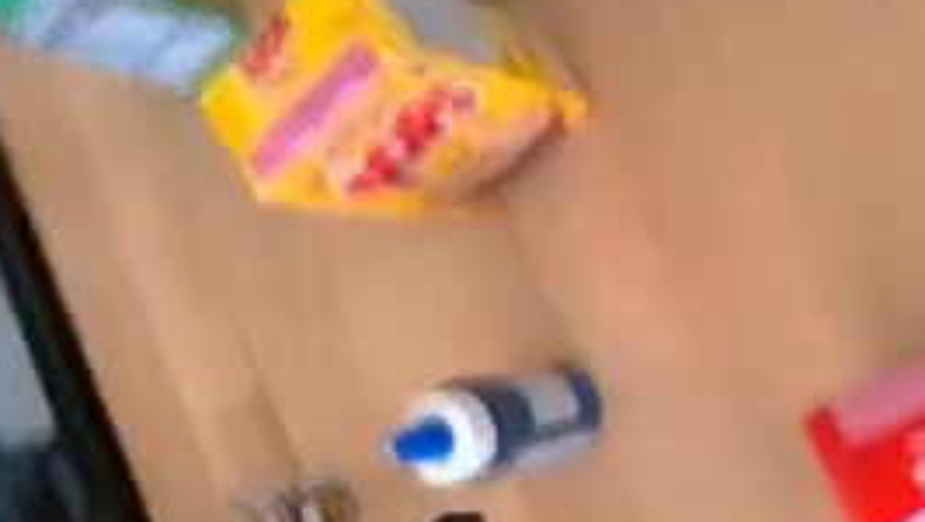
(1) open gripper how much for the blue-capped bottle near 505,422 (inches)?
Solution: That'd be about 1.2in.
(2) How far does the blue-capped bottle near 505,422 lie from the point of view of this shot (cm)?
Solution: It's roughly 36.8cm from the lens.
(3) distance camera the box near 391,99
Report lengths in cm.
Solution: Roughly 33.9cm.
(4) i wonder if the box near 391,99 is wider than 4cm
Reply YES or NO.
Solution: YES
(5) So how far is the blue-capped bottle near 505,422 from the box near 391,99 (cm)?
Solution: The distance is about 10.7cm.
